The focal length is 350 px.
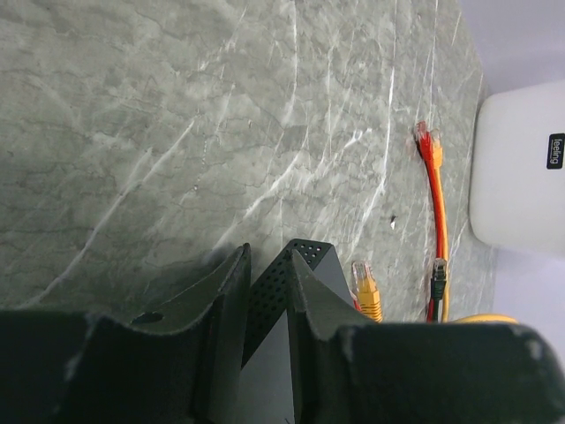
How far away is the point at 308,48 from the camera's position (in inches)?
7.48

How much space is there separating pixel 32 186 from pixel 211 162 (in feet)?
0.211

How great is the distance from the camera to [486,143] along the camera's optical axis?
0.492 meters

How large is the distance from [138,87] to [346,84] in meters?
0.144

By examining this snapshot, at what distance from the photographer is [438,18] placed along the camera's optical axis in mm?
357

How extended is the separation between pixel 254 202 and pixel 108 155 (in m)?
0.070

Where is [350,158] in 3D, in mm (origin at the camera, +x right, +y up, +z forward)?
(47, 37, 232)

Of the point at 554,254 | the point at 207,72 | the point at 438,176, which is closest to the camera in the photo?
the point at 207,72

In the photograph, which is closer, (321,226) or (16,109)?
(16,109)

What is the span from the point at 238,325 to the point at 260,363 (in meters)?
0.035

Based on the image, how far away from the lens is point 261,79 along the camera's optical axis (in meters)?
0.163

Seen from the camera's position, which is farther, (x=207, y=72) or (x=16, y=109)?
(x=207, y=72)

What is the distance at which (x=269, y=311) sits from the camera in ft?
0.492

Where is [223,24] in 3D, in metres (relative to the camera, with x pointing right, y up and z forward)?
(-0.024, 0.080, 0.145)

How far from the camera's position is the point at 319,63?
19.9cm

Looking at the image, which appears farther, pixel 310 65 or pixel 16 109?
pixel 310 65

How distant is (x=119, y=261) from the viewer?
0.117 meters

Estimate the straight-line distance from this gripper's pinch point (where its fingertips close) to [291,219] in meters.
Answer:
0.043

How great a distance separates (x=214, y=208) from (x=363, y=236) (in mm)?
138

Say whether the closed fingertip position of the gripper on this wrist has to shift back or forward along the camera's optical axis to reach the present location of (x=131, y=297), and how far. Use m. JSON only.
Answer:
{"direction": "back", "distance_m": 0.029}

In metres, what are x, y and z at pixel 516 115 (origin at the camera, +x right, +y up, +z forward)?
(0.324, 0.136, 0.470)

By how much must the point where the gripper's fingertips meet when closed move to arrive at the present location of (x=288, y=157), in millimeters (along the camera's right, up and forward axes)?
(10, 47, 32)

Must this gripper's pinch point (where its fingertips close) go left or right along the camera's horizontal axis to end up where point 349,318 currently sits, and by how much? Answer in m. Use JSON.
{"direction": "right", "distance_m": 0.021}

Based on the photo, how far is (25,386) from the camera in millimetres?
30

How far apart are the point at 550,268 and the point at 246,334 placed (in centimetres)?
82.2

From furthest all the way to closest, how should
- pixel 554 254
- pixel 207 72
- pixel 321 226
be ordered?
pixel 554 254
pixel 321 226
pixel 207 72

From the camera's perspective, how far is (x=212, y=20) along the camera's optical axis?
0.460ft
